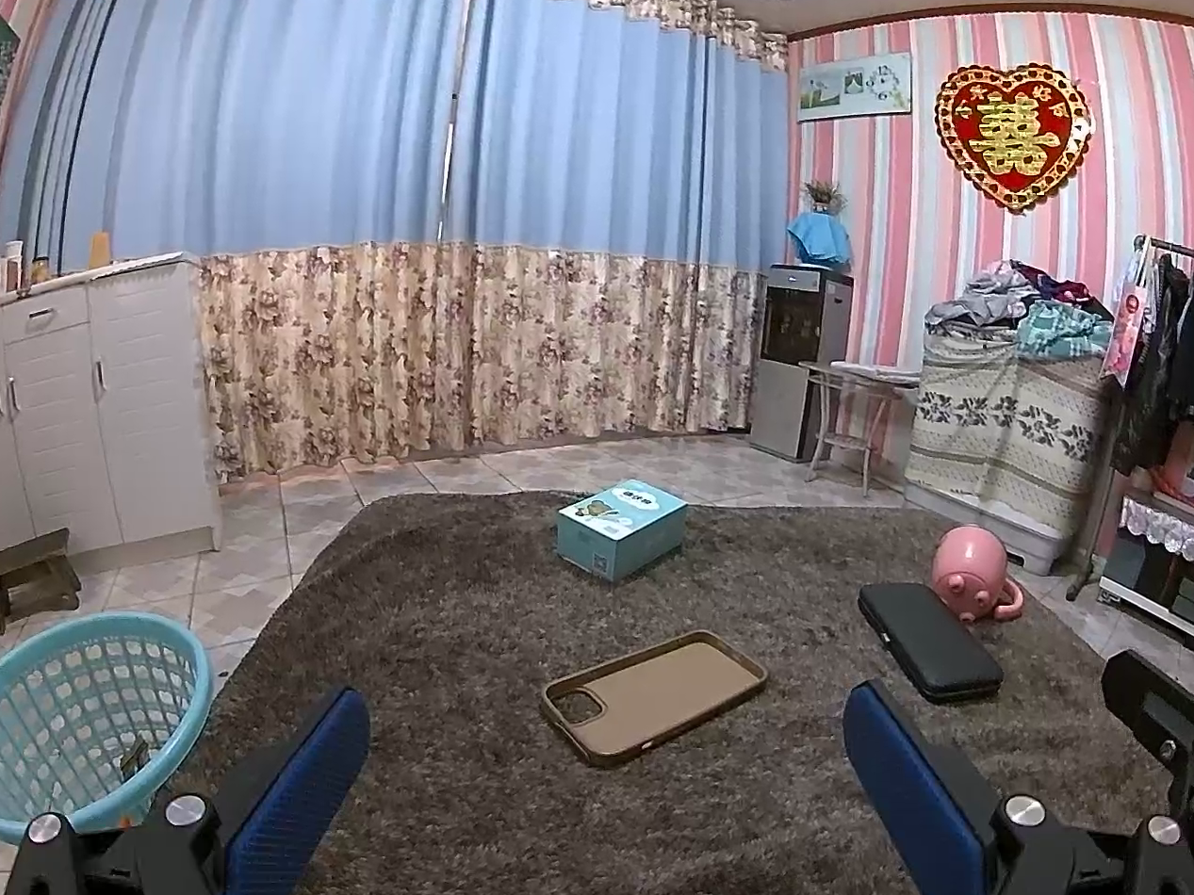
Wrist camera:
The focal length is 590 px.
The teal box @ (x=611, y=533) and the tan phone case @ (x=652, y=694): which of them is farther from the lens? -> the teal box
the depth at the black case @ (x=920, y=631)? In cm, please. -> approximately 42.9 cm
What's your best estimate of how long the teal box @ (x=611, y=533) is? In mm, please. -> approximately 125 mm
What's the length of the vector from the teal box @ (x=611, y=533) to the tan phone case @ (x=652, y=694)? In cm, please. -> approximately 16.7 cm
